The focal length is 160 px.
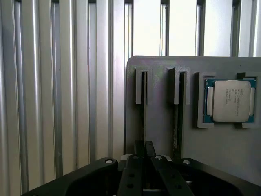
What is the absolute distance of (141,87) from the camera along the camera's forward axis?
15.4cm

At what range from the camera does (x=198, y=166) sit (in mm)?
95

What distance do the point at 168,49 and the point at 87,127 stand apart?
0.413 ft

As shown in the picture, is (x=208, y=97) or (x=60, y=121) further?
(x=60, y=121)

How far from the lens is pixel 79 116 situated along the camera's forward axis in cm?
18.1

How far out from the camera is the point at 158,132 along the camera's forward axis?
176 millimetres

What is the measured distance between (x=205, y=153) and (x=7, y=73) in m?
0.24

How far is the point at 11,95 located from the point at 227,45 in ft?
0.82

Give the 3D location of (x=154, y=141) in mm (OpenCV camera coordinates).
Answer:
(26, 46, 177)

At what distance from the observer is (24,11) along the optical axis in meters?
0.17

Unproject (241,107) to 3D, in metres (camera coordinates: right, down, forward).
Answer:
(0.113, 0.007, 0.161)

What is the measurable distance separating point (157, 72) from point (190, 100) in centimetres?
4.8

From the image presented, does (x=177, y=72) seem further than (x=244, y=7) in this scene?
No

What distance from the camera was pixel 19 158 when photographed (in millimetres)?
183

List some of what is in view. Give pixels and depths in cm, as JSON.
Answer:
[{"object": "slatted aluminium table", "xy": [60, 102], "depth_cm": 18.2}, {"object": "square silver processor", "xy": [229, 100], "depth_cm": 16.1}, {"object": "ram", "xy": [144, 107], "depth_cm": 16.4}]

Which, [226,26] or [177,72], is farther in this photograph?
[226,26]

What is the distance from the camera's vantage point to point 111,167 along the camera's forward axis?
0.10 metres

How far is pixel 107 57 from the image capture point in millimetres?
178
